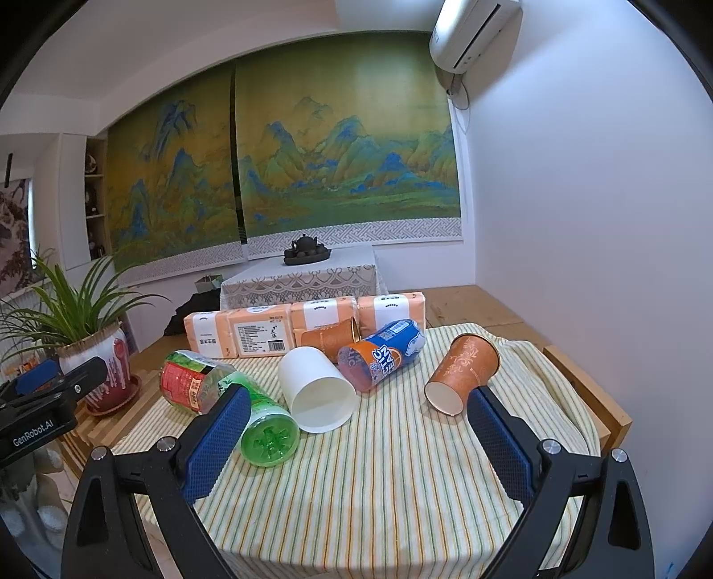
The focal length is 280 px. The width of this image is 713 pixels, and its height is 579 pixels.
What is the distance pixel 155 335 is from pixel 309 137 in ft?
6.93

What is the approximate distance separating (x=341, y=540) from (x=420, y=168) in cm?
186.4

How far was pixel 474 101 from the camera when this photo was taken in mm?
1223

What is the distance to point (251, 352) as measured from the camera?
473 millimetres

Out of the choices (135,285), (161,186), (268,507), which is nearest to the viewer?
(268,507)

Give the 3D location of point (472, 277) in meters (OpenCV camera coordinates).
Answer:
(0.816, -0.221, 1.851)

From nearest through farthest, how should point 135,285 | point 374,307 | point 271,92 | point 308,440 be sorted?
point 308,440 → point 374,307 → point 271,92 → point 135,285

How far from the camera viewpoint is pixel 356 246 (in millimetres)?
1786

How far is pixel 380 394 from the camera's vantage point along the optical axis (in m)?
0.35

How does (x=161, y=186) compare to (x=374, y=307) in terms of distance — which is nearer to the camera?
(x=374, y=307)

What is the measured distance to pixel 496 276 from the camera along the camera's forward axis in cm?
149.5

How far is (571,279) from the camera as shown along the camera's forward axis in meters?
0.81

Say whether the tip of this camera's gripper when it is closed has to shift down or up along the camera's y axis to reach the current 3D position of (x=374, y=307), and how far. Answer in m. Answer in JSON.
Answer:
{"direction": "up", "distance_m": 0.037}

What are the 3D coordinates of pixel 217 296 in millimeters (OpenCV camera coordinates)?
(-773, -66, 1376)

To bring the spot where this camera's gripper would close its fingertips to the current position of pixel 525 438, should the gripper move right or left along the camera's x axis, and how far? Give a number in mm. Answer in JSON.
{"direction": "right", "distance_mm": 53}

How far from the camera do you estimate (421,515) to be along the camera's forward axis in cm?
17.8

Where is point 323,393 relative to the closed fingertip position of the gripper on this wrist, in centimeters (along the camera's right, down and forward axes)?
(-3.7, 5.3, 15.0)

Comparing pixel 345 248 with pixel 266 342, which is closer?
pixel 266 342

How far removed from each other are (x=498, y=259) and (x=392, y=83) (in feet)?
4.51

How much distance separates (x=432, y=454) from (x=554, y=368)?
260mm

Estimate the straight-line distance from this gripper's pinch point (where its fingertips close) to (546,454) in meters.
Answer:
0.09

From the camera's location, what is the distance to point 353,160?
1.60m

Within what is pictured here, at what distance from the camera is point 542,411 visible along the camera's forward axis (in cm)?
26.5

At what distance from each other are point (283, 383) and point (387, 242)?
1596 millimetres

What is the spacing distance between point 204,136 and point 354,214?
4.258ft

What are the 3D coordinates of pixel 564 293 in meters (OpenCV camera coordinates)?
(0.814, -0.058, 0.864)

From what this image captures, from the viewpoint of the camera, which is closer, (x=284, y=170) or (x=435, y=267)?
(x=284, y=170)
